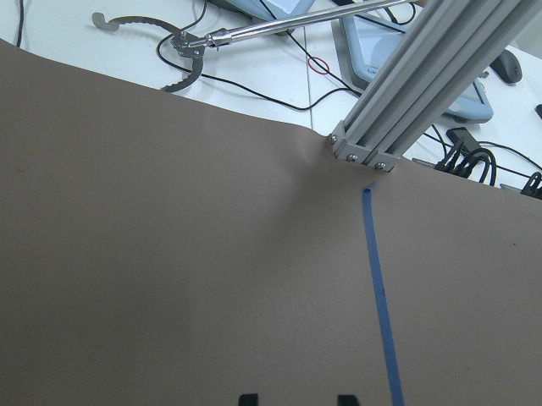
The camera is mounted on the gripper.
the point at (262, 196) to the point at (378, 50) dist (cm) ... 49.7
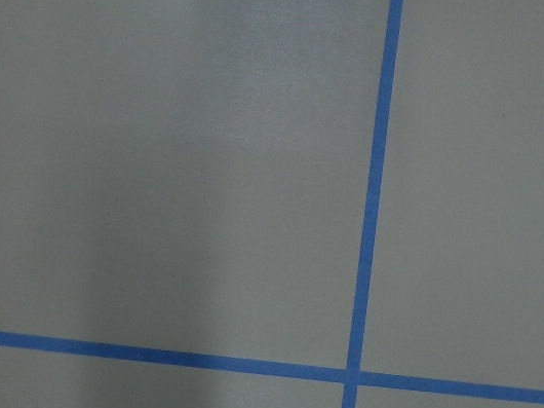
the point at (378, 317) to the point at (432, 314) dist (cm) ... 4.0
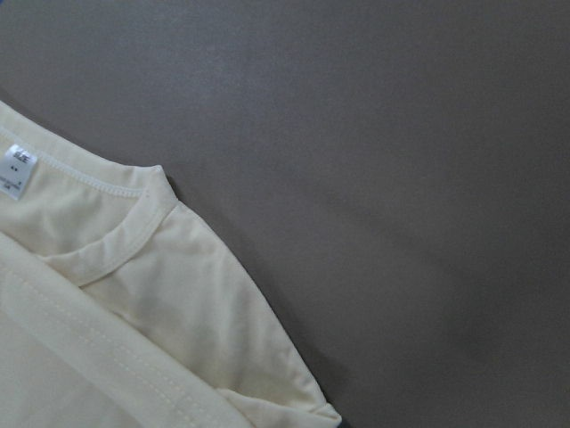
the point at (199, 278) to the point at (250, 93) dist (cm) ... 9.4
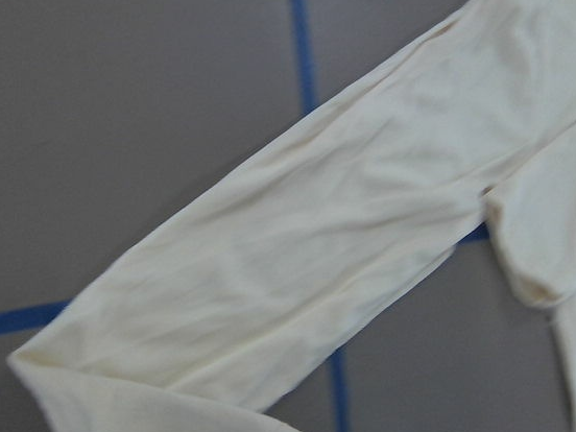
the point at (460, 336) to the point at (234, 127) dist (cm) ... 17.8
